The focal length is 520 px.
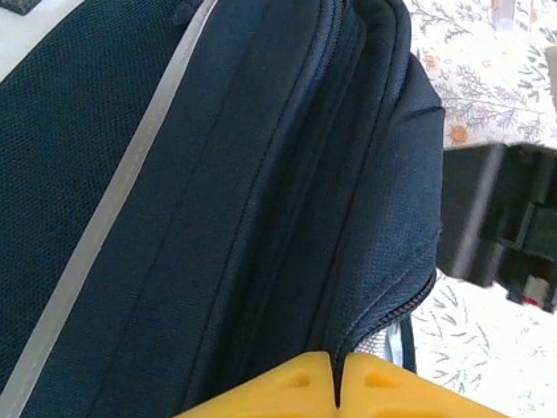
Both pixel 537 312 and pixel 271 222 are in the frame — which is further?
pixel 537 312

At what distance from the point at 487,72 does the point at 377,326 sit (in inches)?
20.26

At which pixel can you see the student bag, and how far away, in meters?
(230, 203), 0.142 meters

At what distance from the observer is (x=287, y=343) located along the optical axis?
0.386 ft

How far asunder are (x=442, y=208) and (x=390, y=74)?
0.321ft

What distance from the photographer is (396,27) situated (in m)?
0.150

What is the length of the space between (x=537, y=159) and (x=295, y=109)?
11.5cm

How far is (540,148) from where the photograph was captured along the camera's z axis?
0.201 m

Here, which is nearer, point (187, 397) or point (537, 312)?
point (187, 397)

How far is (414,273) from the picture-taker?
0.103 metres

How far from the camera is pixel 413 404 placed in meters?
0.072

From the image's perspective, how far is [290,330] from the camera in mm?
118

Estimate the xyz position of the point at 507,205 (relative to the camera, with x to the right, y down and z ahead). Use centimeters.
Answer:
(9.5, -0.1, 20.7)

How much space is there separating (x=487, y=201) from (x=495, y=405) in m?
0.283

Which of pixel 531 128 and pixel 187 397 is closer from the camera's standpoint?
pixel 187 397

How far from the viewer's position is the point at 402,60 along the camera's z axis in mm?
141

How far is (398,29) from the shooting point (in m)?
0.149

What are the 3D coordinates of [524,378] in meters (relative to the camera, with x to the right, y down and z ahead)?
(0.215, 0.149, 0.435)
